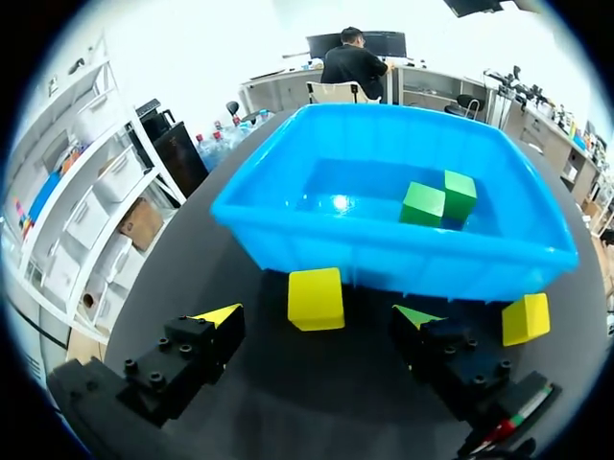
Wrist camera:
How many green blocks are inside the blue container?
There are two green blocks inside the blue container.
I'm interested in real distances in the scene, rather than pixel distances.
How far do you reckon the spot at pixel x=157, y=274 is from the spot at pixel x=290, y=309?
roughly 176 mm
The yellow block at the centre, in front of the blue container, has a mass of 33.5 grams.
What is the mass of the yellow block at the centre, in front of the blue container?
33.5 grams
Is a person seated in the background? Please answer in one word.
Yes
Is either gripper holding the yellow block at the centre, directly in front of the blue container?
No, neither gripper is holding or touching that yellow block.
Estimate the real-world distance between the spot at pixel x=218, y=294 and the yellow cube located at x=316, y=298.
roughly 93 mm
